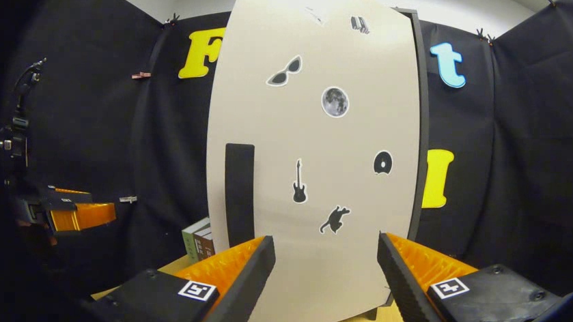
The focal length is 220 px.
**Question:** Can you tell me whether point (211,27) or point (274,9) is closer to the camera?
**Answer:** point (274,9)

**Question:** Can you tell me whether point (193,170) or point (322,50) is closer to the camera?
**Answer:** point (322,50)

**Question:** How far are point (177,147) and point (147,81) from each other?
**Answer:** 379 mm

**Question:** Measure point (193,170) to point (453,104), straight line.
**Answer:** 1176 mm

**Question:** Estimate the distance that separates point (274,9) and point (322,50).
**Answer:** 103 mm

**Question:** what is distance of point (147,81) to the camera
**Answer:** 791 mm

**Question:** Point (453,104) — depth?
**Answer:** 741 mm

